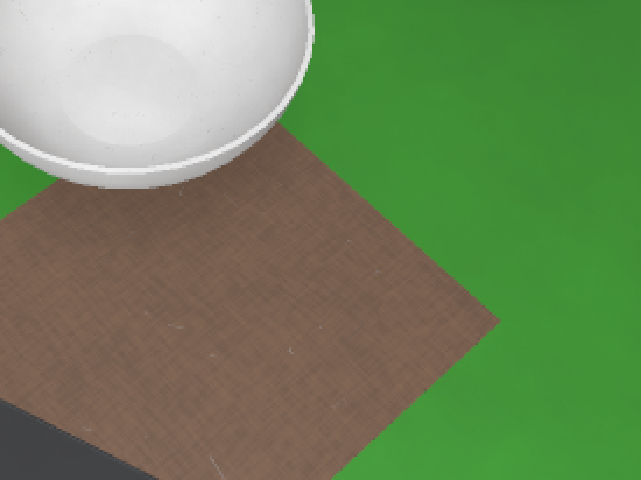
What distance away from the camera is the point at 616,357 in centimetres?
60.1

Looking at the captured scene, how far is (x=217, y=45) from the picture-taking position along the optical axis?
65.4 cm

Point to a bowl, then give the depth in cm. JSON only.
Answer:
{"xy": [127, 36], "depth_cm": 65.7}

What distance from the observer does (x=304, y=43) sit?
600 millimetres

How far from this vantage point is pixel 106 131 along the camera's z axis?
623mm

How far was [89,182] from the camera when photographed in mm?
558
